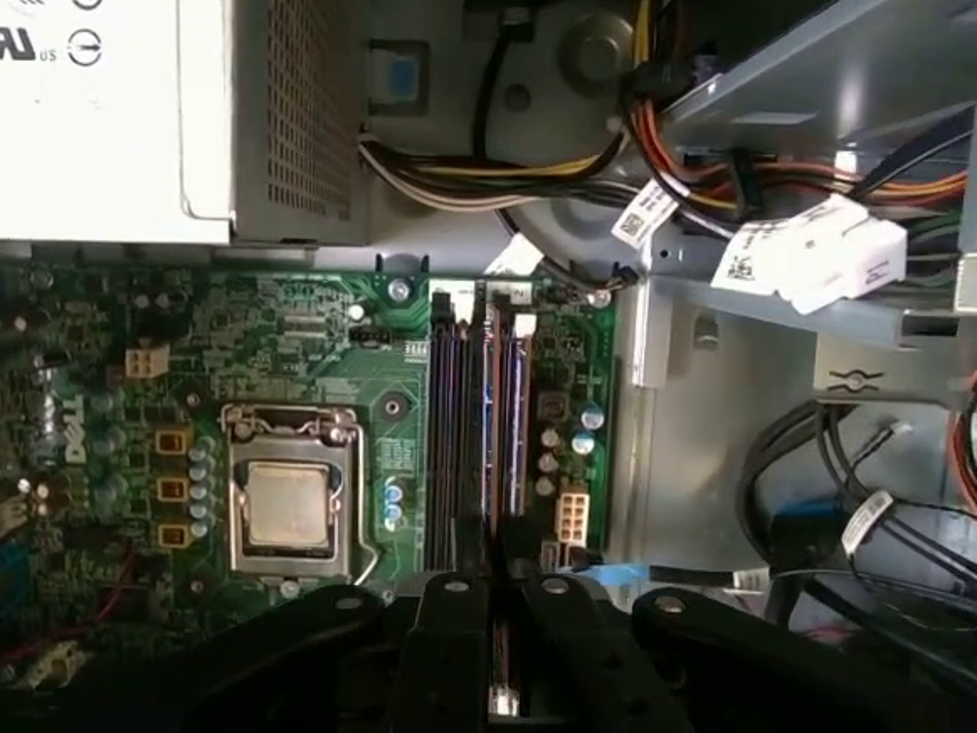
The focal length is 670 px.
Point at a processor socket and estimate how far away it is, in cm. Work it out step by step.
Location: (295, 454)
Endpoints: (293, 405), (305, 578)
Size in pixels = sqrt((305 - 293)^2 + (578 - 405)^2) = 173 px
Real size: about 6.7 cm
Distance from the camera = focal length * real size / size in pixels = 670 * 6.7 / 173 = 25.9 cm
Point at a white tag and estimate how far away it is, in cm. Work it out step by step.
Location: (866, 515)
Endpoints: (843, 547), (886, 491)
Size in pixels = sqrt((886 - 843)^2 + (547 - 491)^2) = 71 px
Real size: about 2.4 cm
Distance from the camera = focal length * real size / size in pixels = 670 * 2.4 / 71 = 22.6 cm
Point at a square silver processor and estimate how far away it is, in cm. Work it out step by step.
Location: (288, 513)
Endpoints: (248, 505), (328, 505)
Size in pixels = 328 - 248 = 80 px
Real size: about 3.0 cm
Distance from the camera = focal length * real size / size in pixels = 670 * 3.0 / 80 = 25.1 cm
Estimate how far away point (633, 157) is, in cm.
23.7
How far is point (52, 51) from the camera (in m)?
0.095
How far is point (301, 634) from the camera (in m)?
0.096
